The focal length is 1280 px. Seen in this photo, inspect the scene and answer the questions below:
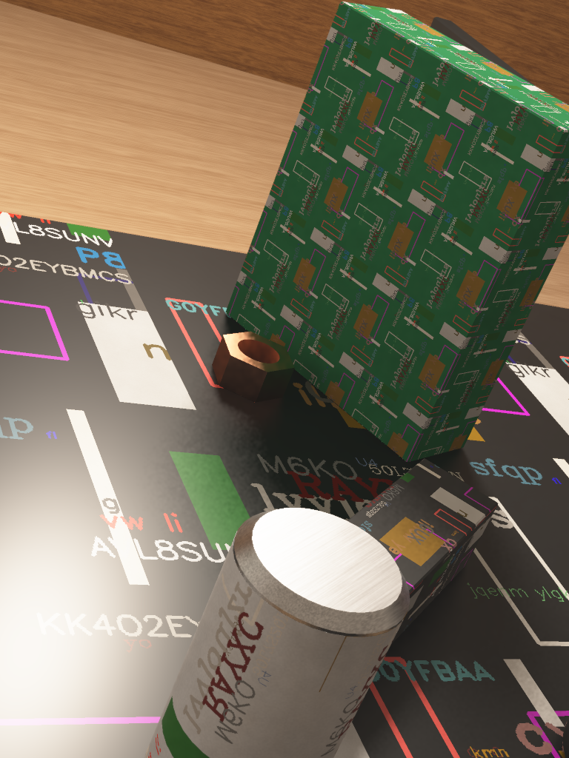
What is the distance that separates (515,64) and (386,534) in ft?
11.39

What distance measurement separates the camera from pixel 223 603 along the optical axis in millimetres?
357

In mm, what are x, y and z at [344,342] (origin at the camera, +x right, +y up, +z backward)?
(34, 21, -730)

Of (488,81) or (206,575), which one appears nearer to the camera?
(206,575)

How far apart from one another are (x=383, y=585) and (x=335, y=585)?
16 millimetres

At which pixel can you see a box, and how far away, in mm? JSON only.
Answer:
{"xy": [408, 228], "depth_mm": 690}

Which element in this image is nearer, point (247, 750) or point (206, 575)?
point (247, 750)

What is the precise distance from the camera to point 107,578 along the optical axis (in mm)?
536

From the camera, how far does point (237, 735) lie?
1.181 ft

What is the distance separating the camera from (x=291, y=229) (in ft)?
2.45

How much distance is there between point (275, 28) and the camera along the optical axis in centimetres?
362.0

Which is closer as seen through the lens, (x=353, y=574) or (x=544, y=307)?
(x=353, y=574)

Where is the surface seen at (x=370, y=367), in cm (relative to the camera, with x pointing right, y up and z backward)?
(4.8, 0.6, -71.9)

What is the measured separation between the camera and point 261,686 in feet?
1.15

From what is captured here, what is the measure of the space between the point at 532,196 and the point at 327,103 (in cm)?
14.3

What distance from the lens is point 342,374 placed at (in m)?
0.73

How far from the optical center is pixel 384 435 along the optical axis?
0.72m

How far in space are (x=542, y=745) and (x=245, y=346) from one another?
0.29 m
